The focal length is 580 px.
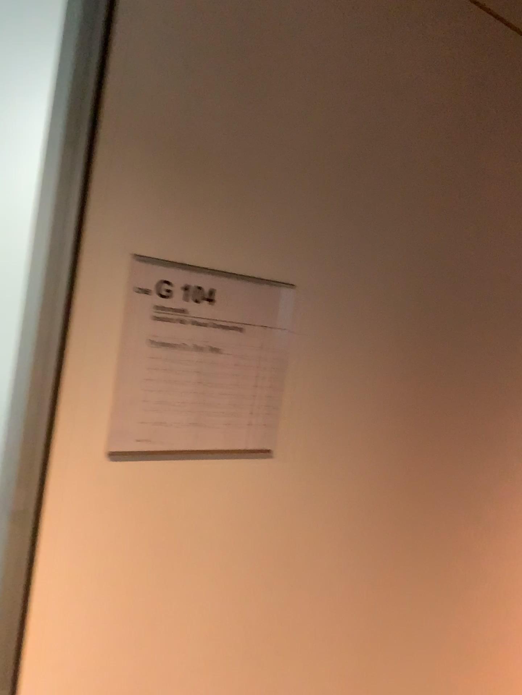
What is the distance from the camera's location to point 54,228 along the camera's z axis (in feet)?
1.90

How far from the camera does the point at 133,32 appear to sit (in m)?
0.58

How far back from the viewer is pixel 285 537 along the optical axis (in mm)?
768

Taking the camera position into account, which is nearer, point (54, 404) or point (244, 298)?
point (54, 404)

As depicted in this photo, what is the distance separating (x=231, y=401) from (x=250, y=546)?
20 centimetres

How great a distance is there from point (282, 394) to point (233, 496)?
0.14 meters

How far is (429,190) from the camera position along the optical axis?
0.83m

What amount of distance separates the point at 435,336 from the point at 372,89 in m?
0.37

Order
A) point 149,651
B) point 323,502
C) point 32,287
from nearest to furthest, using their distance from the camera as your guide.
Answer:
1. point 32,287
2. point 149,651
3. point 323,502

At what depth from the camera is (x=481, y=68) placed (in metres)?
0.87

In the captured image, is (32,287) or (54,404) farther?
(32,287)

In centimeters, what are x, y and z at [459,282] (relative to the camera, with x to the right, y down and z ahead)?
(31, -9, 89)

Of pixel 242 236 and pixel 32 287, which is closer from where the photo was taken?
pixel 32 287

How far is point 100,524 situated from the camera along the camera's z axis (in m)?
0.62

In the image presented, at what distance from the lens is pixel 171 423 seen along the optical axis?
0.65 m

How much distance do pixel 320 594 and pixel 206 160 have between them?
0.60m

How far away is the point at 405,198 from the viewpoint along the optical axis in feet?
2.66

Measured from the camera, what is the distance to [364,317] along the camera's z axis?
0.79 metres

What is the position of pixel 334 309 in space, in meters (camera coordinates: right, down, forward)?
(0.10, -0.04, 0.76)

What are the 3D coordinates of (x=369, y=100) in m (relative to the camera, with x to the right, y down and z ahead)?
(0.14, -0.31, 0.75)

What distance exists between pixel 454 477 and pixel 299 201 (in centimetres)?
54

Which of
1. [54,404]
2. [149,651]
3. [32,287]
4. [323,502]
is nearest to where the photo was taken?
[54,404]

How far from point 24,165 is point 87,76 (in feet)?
0.41
